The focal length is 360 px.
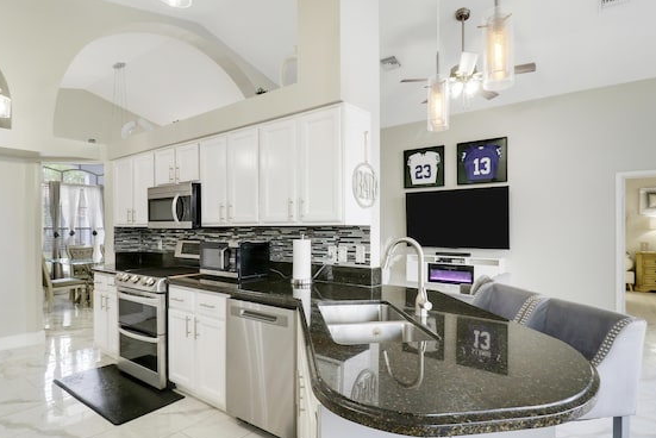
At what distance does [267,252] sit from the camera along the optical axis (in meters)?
3.15

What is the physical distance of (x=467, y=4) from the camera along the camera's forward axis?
3849 mm

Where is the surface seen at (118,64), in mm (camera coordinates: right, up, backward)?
(-3426, 2516, -6093)

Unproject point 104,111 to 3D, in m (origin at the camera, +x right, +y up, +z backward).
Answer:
(-4.52, 2.17, -7.49)

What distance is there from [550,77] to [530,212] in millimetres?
1859

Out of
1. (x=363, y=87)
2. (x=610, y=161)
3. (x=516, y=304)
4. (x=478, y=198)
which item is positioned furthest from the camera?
(x=478, y=198)

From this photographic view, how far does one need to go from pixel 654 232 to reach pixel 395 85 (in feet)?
21.4

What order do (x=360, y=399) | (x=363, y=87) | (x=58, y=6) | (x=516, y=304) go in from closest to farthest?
(x=360, y=399), (x=516, y=304), (x=363, y=87), (x=58, y=6)

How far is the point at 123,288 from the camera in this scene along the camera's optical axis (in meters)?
3.35

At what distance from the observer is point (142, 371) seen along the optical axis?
3139mm

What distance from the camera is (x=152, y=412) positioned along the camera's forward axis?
8.81 ft

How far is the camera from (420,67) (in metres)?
5.06

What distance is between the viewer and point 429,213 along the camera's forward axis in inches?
247

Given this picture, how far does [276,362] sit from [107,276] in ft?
8.03

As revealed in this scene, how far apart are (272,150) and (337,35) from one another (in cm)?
95

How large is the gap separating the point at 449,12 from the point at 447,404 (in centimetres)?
427

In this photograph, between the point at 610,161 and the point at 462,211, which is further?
the point at 462,211

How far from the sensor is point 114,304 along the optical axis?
3584mm

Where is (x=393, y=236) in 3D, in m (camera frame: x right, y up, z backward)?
(1.24, -0.33, -6.86)

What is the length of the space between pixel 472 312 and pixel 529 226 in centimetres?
437

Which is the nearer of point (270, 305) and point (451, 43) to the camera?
point (270, 305)

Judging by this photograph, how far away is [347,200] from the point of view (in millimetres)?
2515

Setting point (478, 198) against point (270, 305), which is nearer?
point (270, 305)
